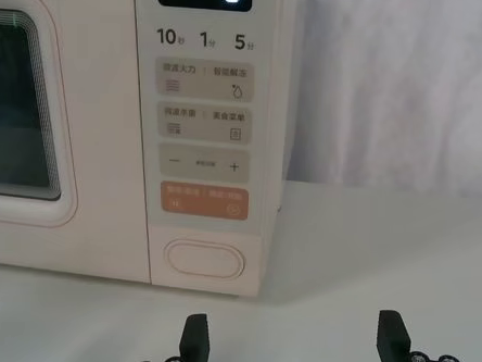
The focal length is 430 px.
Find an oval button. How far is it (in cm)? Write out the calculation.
Pixel: (190, 257)
Edge pixels: (165, 254), (244, 263)
Size in the image = sqrt((244 - 165)^2 + (263 - 254)^2) = 80 px
Actual size ≈ 5.6 cm
Depth = focal length * actual size / size in the image = 430 * 5.6 / 80 = 30.1 cm
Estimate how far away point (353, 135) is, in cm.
59.8
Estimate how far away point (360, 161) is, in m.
0.611
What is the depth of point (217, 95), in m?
0.252
